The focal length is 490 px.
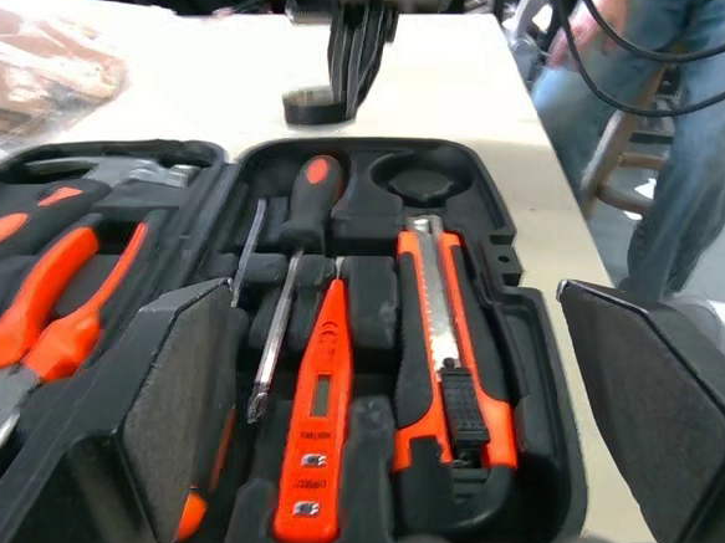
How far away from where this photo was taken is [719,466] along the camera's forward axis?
0.060m

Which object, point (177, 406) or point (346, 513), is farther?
point (346, 513)

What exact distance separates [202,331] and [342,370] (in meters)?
0.095

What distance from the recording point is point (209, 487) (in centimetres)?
14.5

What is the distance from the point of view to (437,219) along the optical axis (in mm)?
247

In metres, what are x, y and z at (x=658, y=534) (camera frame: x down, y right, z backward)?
(0.038, 0.042, -0.070)

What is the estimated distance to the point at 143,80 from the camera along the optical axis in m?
0.475

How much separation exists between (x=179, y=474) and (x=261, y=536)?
0.071 m

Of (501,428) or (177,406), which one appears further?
(501,428)

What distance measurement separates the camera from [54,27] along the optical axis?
1.386ft

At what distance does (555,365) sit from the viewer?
16.1 cm

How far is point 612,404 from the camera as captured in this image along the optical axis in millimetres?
82

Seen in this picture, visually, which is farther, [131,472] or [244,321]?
[244,321]

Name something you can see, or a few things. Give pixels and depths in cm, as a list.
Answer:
- orange tester screwdriver [314, 430]: 15.3 cm

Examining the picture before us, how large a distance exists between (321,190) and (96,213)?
119mm

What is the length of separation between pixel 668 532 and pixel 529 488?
8.0 cm

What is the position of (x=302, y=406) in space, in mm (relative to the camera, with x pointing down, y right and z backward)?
(44, -19, -160)

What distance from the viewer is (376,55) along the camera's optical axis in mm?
267
